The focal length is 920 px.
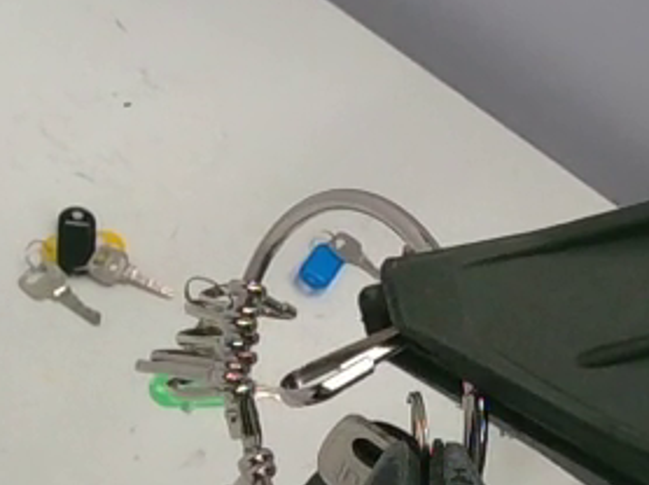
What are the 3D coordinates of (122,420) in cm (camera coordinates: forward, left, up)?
(51.9, 11.2, -10.0)

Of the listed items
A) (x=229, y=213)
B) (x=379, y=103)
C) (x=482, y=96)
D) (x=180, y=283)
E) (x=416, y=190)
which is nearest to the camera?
(x=180, y=283)

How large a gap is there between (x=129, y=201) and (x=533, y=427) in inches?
19.36

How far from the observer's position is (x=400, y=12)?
84.0cm

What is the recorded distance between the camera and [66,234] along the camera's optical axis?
0.574 m

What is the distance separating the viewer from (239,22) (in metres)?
0.758

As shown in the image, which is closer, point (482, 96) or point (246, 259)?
point (246, 259)

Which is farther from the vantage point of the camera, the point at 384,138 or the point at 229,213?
the point at 384,138

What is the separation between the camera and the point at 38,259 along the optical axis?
569 millimetres

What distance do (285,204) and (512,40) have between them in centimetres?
27.0

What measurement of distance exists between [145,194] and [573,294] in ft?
1.630

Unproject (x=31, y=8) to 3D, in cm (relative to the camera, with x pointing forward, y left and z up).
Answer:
(70.3, 20.7, 16.6)

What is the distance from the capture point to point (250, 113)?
2.294ft

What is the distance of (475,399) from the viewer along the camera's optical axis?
6.19 inches

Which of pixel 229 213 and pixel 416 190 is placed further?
pixel 416 190

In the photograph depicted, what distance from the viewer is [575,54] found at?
75.9cm

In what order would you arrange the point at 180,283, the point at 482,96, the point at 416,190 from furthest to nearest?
the point at 482,96
the point at 416,190
the point at 180,283

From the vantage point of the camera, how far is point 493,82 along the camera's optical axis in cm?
81.9

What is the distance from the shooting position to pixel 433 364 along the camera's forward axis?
15.8cm

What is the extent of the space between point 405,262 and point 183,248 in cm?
46.1

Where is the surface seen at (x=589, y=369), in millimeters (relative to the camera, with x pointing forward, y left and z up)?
(150, -45, -21)

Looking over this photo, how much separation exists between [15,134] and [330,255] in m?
0.217

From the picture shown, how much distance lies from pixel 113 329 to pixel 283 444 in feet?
0.398
